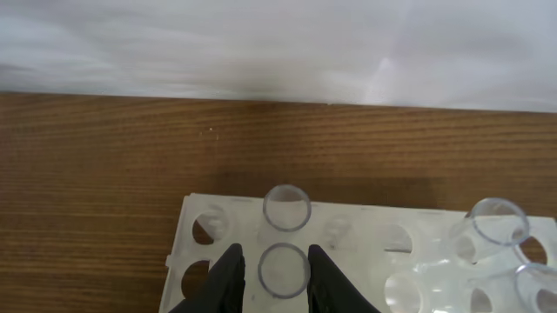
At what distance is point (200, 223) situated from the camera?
5.43 inches

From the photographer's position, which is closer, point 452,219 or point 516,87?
point 452,219

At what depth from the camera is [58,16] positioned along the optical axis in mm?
220

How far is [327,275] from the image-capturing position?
7.3 centimetres

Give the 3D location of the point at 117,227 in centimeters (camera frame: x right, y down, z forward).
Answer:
(-12.5, 5.7, 22.6)

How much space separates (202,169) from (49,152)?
147 mm

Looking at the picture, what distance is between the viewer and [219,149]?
262mm

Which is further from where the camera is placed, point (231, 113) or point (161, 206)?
point (231, 113)

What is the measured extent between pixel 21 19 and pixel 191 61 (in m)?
0.135

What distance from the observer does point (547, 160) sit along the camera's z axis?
0.256 meters

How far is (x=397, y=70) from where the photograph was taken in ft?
0.823

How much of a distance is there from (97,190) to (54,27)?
0.457 ft

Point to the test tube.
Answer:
[285,270]

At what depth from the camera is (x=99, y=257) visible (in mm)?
215

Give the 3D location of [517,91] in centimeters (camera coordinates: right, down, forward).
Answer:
(23.2, -6.2, 26.4)

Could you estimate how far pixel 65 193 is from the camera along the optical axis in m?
0.241

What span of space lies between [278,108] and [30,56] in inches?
9.25

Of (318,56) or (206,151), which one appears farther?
(206,151)
